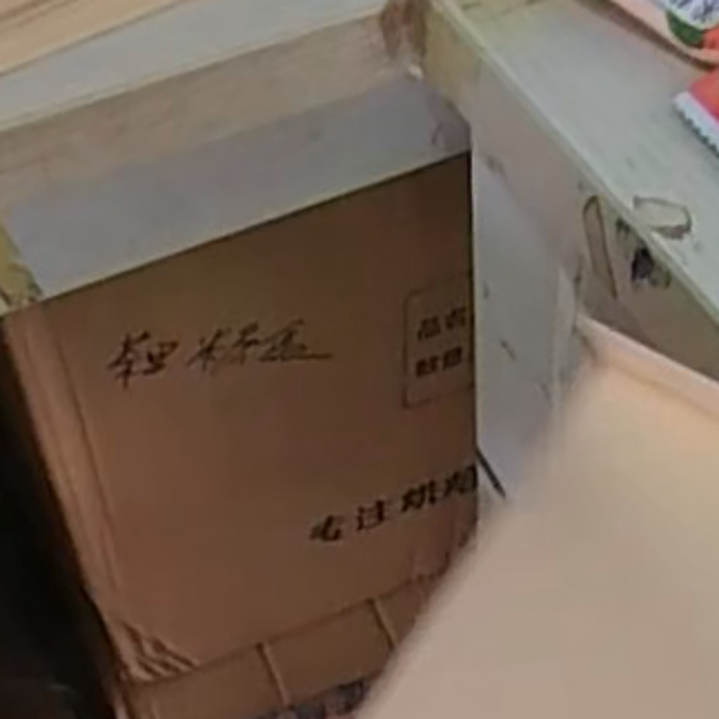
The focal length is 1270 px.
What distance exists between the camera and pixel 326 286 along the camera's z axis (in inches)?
20.89

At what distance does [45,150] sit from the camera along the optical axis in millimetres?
319

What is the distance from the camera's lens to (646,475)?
0.18 metres

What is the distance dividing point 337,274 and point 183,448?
11.3 cm

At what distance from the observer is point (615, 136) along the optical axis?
0.950 ft

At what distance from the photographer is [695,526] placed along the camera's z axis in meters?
0.17

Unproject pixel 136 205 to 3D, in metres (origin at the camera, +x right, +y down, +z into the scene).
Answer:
(-0.060, -0.041, 0.347)

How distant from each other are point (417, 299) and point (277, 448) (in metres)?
0.10

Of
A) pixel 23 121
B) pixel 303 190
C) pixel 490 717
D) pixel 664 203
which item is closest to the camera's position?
pixel 490 717

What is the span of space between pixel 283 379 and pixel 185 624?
0.563 ft

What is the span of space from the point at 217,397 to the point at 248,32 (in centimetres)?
24.7

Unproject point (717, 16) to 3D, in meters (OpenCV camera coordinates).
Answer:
(0.084, -0.080, 0.299)

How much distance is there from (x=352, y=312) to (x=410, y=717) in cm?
38.3

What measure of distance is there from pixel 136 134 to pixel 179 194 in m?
0.03

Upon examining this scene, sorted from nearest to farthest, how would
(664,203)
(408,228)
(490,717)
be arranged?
1. (490,717)
2. (664,203)
3. (408,228)

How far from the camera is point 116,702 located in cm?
70.2

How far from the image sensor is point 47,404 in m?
0.52

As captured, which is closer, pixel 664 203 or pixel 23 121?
pixel 664 203

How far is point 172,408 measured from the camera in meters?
0.55

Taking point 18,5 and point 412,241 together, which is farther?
point 412,241

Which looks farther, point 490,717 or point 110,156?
point 110,156

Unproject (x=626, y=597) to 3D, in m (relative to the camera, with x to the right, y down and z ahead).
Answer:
(0.037, 0.033, 0.171)

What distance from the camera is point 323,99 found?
343mm
